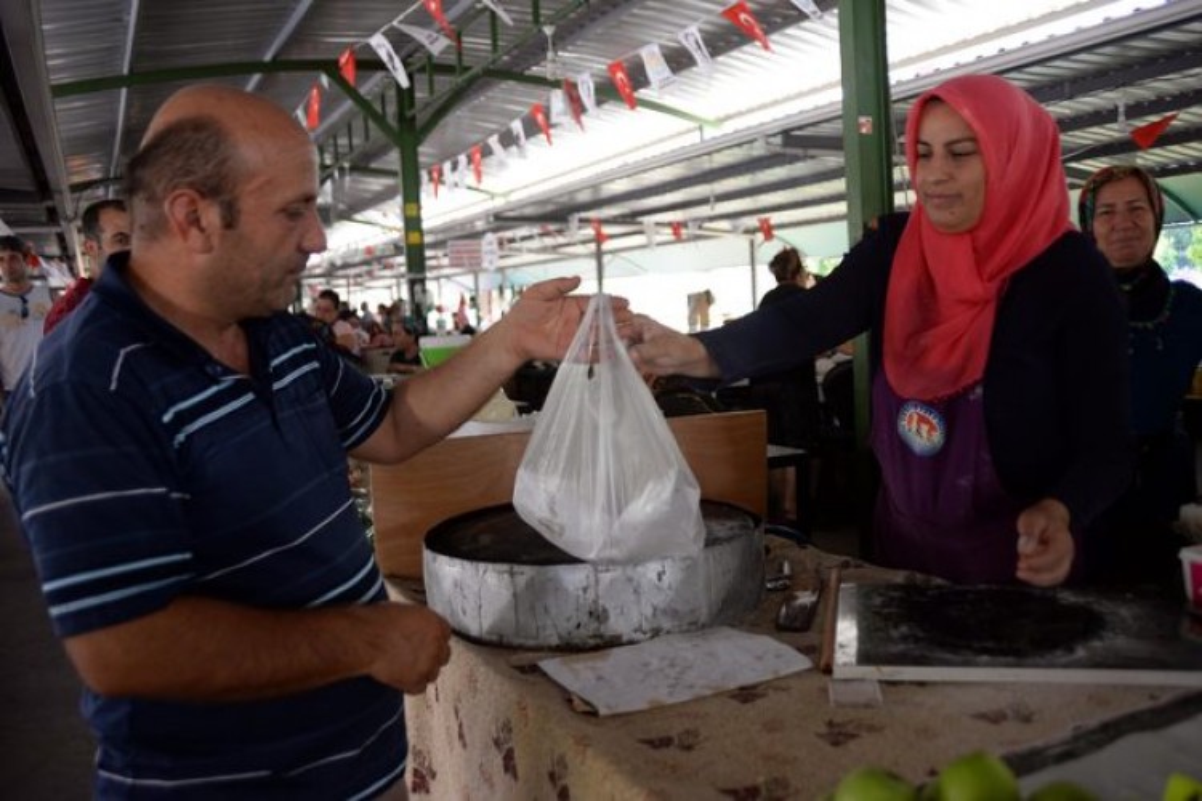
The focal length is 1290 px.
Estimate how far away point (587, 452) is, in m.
1.74
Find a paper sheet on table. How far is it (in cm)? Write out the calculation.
Pixel: (673, 668)
Opposite edges: (548, 675), (811, 662)
Span in the image = √((811 - 548)² + (675 - 662)²) = 263 px
Actual span ≈ 33.5 cm
Distance = focal length × actual span / span in the image = 1290 × 33.5 / 263 = 164.3 cm
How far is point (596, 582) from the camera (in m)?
1.72
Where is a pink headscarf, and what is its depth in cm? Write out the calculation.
Pixel: (980, 255)
Opposite edges: (919, 396), (1021, 92)
Span in the image = √((1021 - 919)² + (396 - 92)²) = 321 px
Actual span ≈ 48.7 cm
Distance = focal length × actual span / span in the image = 1290 × 48.7 / 321 = 195.7 cm
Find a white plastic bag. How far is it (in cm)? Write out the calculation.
Pixel: (606, 458)
Opposite edges: (590, 301), (632, 561)
Span in the image = √((632 - 590)² + (561 - 301)²) = 263 px
Actual span ≈ 35.5 cm
Distance = focal length × actual span / span in the image = 1290 × 35.5 / 263 = 174.1 cm
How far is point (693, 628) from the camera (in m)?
1.76
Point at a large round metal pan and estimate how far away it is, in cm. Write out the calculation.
Pixel: (587, 595)
Opposite edges: (427, 585), (763, 582)
Span in the image = √((763 - 427)² + (585 - 582)²) = 336 px
Actual span ≈ 45.8 cm
Distance = focal length × actual span / span in the image = 1290 × 45.8 / 336 = 175.8 cm
